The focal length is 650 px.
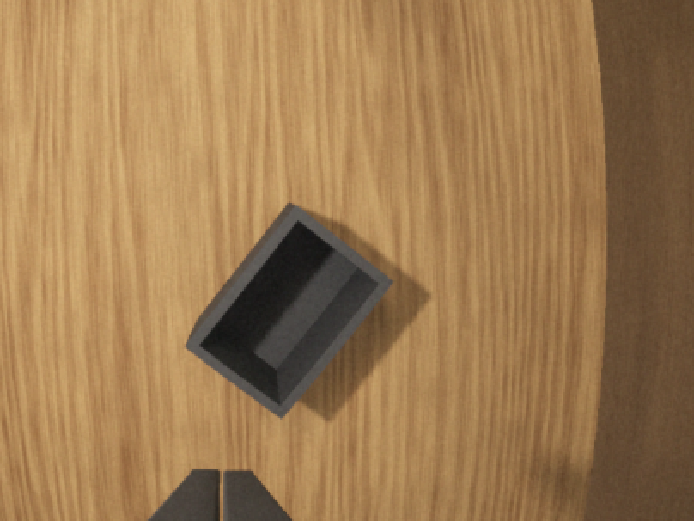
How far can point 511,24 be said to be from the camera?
1.501 feet

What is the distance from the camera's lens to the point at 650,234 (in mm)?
1374

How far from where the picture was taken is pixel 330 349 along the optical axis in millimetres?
378

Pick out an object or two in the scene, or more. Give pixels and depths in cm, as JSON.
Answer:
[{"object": "bin", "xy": [286, 310], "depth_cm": 45.3}]

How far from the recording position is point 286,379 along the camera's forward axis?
0.412m

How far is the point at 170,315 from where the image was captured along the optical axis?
1.460 feet

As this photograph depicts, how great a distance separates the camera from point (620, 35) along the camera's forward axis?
4.321ft

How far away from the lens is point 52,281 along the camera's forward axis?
0.430 m

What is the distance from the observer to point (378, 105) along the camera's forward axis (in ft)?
1.476

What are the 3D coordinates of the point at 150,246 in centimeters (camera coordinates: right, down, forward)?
(-13.7, -0.9, 43.8)
